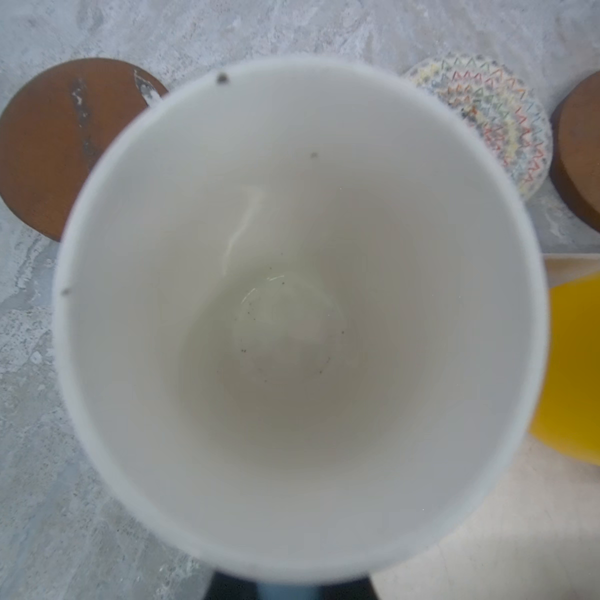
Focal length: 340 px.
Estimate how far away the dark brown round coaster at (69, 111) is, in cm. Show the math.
Actual size ≈ 10.2 cm
Edge pixels: (8, 206), (115, 60)
Size in the image = sqrt((115 - 8)^2 + (206 - 60)^2) = 181 px
Distance from the camera = focal length * actual size / size in the image = 340 * 10.2 / 181 = 19.2 cm
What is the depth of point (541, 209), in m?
0.20
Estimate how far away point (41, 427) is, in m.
0.18
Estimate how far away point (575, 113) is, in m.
0.20
